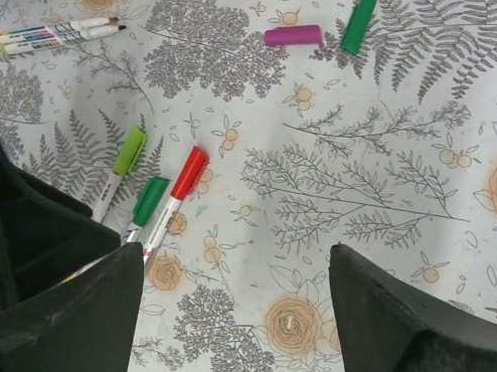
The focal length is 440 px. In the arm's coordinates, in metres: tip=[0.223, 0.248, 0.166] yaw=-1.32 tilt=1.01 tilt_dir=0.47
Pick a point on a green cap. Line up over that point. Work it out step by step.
Green cap: at (363, 11)
Going straight down, the gripper lands at: (319, 247)
Error right in the picture ≈ 0.035 m
Error up in the picture ≈ 0.160 m
Picture right, in the arm's axes = (cos(yaw), sin(yaw)) = (cos(-1.32), sin(-1.32)) = (0.248, -0.969)
Picture up, in the arm's axes = (-sin(yaw), cos(yaw)) = (0.969, 0.248)
Move = error right × picture right + error up × picture up = 0.035 × (0.248, -0.969) + 0.160 × (0.969, 0.248) = (0.164, 0.006) m
New position = tip + move = (0.223, 0.248) + (0.164, 0.006) = (0.387, 0.254) m
Distance to move = √(0.164² + 0.006²) = 0.164 m
Lined up already (within 0.02 m)? 0.164 ≥ 0.02, so no
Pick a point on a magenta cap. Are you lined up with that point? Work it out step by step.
Magenta cap: at (298, 35)
Going straight down, the gripper lands at: (319, 247)
Error right in the picture ≈ -0.010 m
Error up in the picture ≈ 0.150 m
Picture right, in the arm's axes = (cos(yaw), sin(yaw)) = (cos(-1.32), sin(-1.32)) = (0.248, -0.969)
Picture up, in the arm's axes = (-sin(yaw), cos(yaw)) = (0.969, 0.248)
Move = error right × picture right + error up × picture up = -0.010 × (0.248, -0.969) + 0.150 × (0.969, 0.248) = (0.143, 0.047) m
New position = tip + move = (0.223, 0.248) + (0.143, 0.047) = (0.366, 0.295) m
Distance to move = √(0.143² + 0.047²) = 0.151 m
Lined up (within 0.02 m)? 0.151 ≥ 0.02, so no
